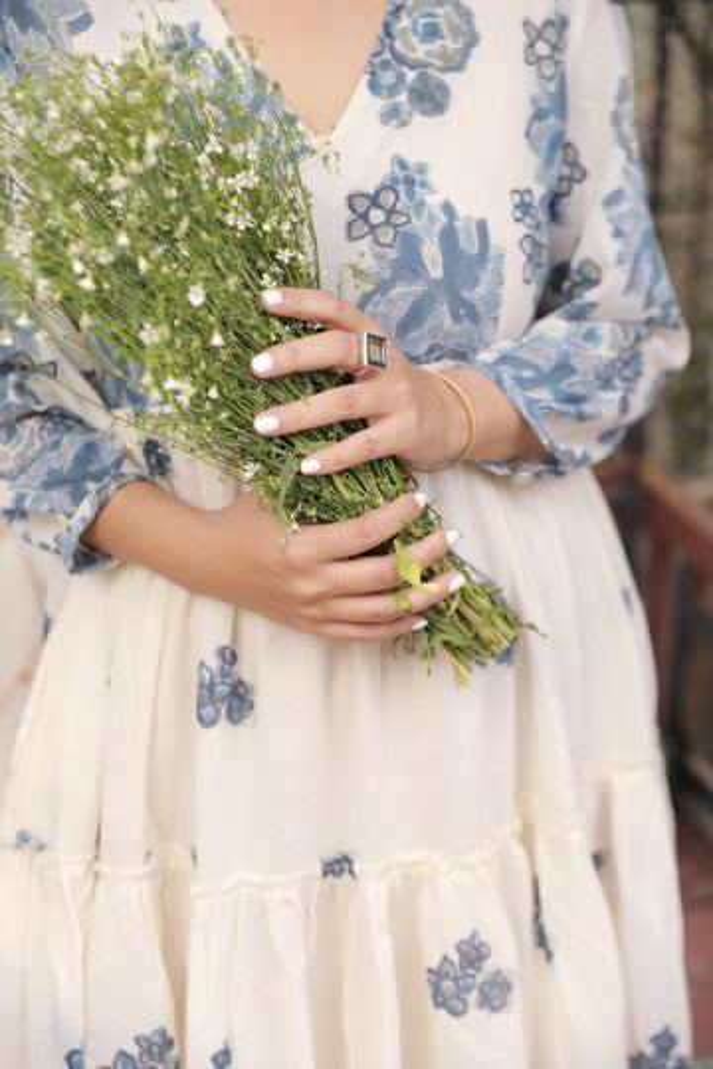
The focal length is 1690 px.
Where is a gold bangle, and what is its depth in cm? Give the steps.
Pixel: (470, 426)
Endpoints: (446, 470), (456, 383)
Size in the image = √((456 − 446)² + (470 − 383)²) = 88 px
Actual size ≈ 5.0 cm
Distance from the camera = focal length × actual size ÷ size in the image = 1690 × 5.0 ÷ 88 = 96.0 cm
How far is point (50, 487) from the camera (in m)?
0.976
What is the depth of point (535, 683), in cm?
102.6
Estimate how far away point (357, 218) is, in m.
0.952
